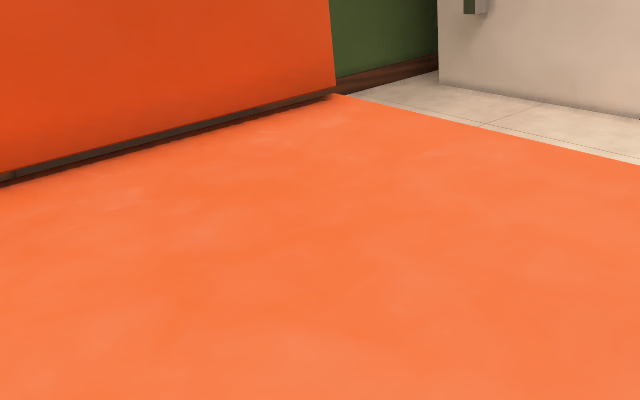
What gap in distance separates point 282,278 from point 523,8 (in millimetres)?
2204

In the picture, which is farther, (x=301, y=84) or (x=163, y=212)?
(x=301, y=84)

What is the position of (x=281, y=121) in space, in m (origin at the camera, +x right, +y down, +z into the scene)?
(-0.032, -0.065, 0.499)

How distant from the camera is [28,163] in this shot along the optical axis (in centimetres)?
41.9

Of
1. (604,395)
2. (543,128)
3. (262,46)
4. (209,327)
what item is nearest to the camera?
(604,395)

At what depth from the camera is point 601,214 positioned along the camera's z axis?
29.1 cm

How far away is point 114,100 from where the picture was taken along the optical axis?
0.441 metres

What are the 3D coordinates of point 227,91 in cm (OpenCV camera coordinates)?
(-7.5, -8.8, 48.9)

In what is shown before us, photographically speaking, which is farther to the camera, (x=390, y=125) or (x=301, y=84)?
(x=301, y=84)

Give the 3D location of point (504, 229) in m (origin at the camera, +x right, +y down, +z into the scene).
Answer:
(0.088, 0.014, 0.287)

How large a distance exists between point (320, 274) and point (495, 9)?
89.64 inches

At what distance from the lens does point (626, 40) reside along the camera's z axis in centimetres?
192.4

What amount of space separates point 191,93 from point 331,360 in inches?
12.37

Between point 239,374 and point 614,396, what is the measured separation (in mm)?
120

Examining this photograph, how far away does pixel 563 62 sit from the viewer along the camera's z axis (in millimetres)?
2134

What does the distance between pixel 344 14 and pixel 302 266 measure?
2439 mm

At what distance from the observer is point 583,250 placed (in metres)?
0.262

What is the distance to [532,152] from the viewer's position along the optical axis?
37.6 centimetres

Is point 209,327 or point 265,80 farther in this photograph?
point 265,80

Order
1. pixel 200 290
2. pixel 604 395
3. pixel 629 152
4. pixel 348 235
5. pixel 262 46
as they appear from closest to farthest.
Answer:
1. pixel 604 395
2. pixel 200 290
3. pixel 348 235
4. pixel 262 46
5. pixel 629 152

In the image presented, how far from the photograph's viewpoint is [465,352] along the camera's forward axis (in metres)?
0.208

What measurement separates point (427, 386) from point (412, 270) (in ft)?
0.240

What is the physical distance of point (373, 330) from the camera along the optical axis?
22.5 cm
